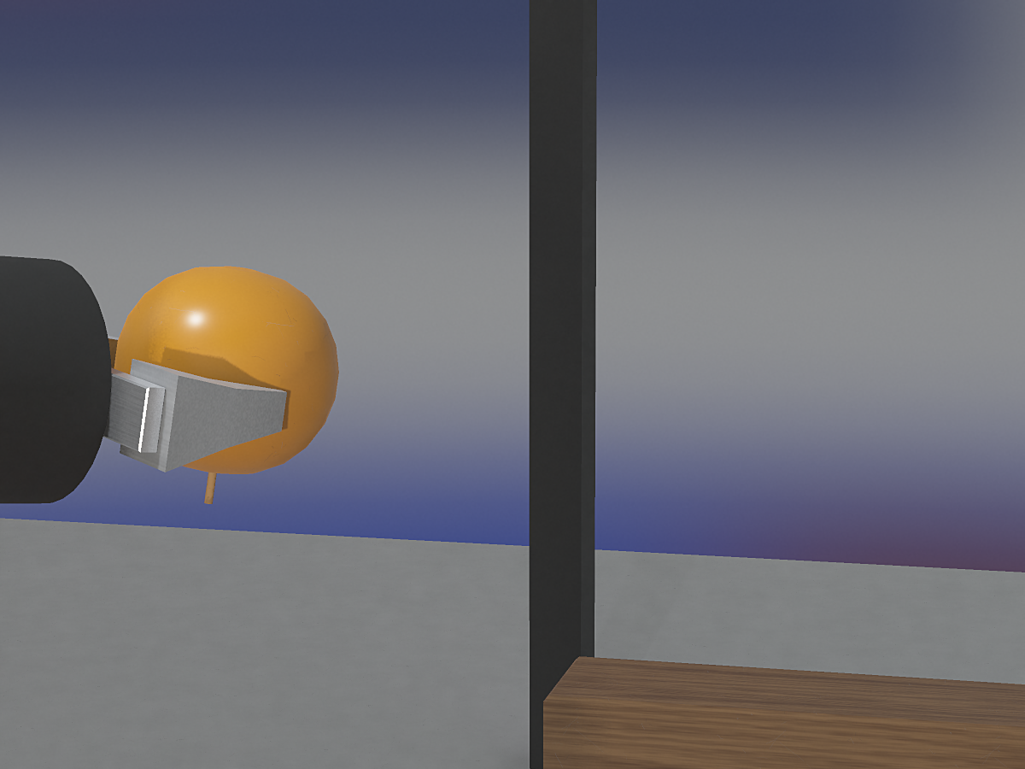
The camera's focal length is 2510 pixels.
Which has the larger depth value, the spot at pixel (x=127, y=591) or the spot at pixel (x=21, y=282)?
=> the spot at pixel (x=127, y=591)
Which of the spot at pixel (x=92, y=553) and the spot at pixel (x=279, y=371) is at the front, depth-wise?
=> the spot at pixel (x=279, y=371)
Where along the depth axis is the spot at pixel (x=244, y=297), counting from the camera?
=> roughly 72.0 cm
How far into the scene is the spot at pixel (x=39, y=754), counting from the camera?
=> roughly 367.3 cm
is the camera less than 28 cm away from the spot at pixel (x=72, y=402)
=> no
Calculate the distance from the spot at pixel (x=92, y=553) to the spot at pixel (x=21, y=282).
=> roughly 431.8 cm
